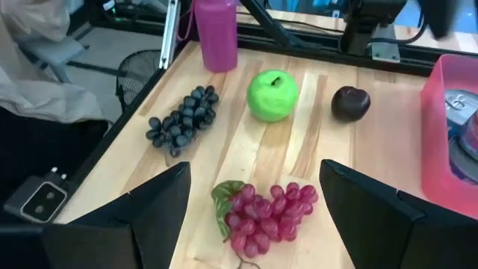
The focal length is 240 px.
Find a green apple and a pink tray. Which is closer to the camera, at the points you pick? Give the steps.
Green apple: at (272, 93), depth: about 36.0 cm
Pink tray: at (449, 191), depth: about 28.7 cm
Depths: 28.7 < 36.0
Closer to the camera: pink tray
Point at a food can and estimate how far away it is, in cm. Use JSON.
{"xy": [464, 164], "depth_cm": 31.4}
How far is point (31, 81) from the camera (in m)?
0.635
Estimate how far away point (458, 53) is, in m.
0.479
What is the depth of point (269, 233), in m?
0.261
